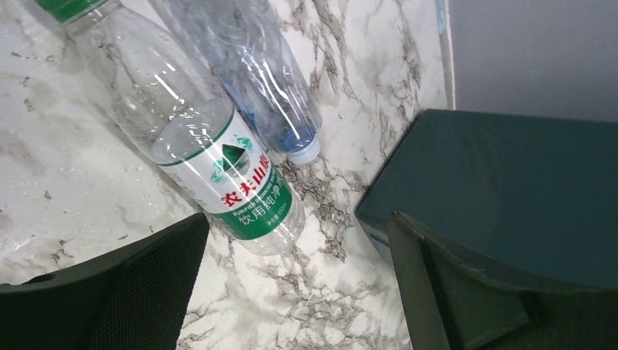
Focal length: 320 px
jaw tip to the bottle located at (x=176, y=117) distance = 13.2 cm.
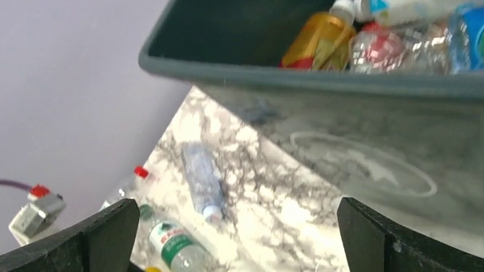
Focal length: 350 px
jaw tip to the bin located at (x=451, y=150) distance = 13.0 cm.
